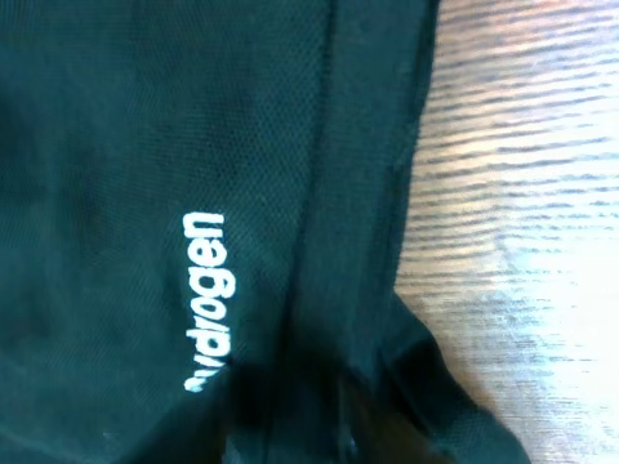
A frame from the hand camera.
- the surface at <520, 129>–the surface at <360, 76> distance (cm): 3.6
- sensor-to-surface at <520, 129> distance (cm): 9.1
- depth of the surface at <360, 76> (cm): 8.6
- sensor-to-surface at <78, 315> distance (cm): 11.9
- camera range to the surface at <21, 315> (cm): 12.5
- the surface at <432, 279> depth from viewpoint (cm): 10.6
